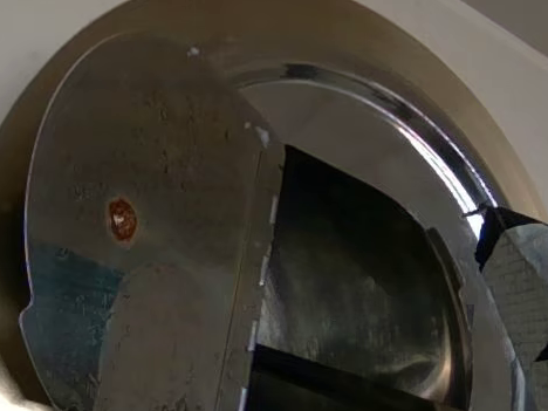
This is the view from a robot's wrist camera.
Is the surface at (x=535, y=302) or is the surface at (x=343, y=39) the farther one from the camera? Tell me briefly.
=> the surface at (x=343, y=39)
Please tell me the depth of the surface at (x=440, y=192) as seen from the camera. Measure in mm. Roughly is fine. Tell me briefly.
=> 347 mm from the camera.
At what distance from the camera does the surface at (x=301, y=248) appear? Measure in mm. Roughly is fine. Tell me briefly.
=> Its depth is about 298 mm.
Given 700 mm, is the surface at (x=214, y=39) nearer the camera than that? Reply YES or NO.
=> YES.
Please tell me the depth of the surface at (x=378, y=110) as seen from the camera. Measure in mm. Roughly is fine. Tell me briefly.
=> Depth: 336 mm.
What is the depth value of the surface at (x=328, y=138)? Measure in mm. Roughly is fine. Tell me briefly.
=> 317 mm, roughly.
